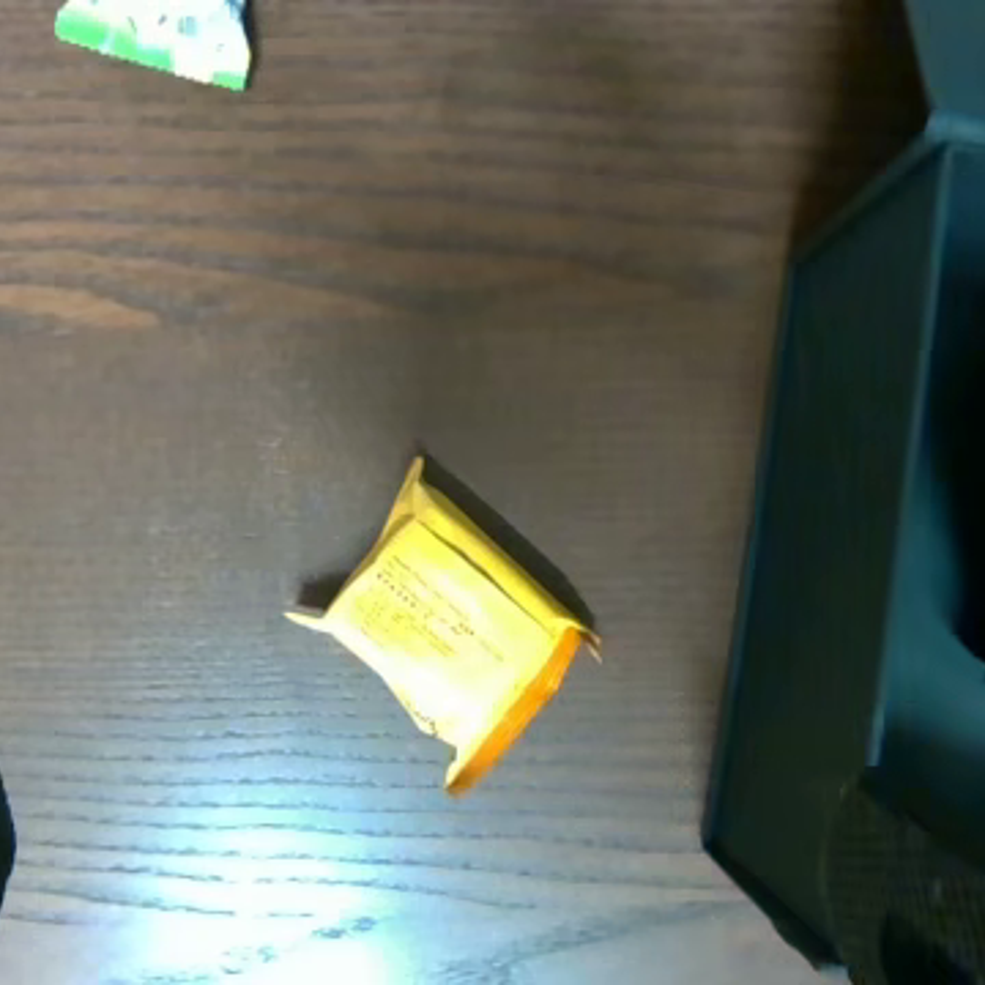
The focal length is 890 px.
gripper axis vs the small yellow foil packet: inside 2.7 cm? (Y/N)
N
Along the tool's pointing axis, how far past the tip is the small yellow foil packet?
13.1 cm
